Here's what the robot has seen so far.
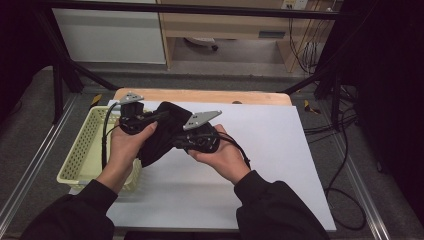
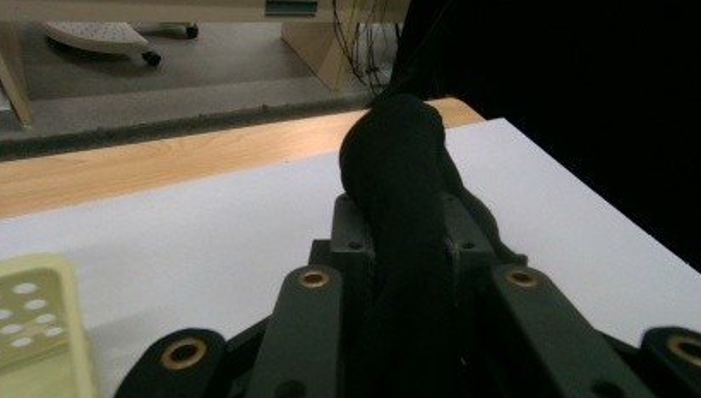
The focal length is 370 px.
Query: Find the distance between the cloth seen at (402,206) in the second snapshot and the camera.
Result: 8.7 centimeters
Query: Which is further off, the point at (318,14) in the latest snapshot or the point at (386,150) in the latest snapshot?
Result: the point at (318,14) in the latest snapshot
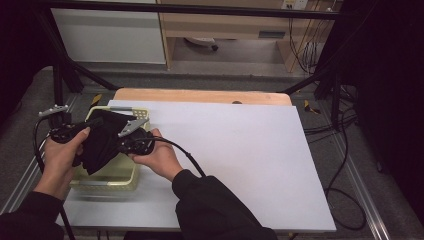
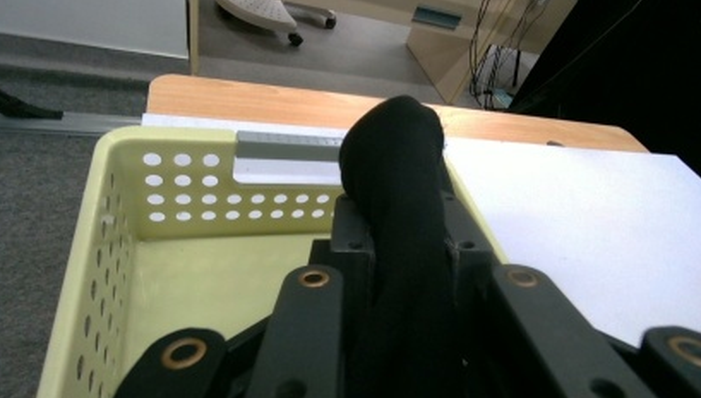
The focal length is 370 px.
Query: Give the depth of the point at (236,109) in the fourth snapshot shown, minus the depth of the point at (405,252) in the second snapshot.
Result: 31.1 centimeters
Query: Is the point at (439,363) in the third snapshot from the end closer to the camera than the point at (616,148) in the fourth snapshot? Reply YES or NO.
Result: YES
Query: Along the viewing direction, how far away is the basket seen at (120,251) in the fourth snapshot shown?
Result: 19.5 centimeters
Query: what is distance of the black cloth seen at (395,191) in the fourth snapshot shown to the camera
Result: 9.1 centimeters
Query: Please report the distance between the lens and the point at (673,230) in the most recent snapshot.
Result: 45.9 centimeters
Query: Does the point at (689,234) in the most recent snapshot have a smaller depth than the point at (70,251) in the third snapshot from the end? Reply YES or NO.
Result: NO
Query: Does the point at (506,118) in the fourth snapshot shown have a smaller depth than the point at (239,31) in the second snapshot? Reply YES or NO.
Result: YES
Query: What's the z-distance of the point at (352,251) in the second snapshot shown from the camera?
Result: 8.2 centimeters
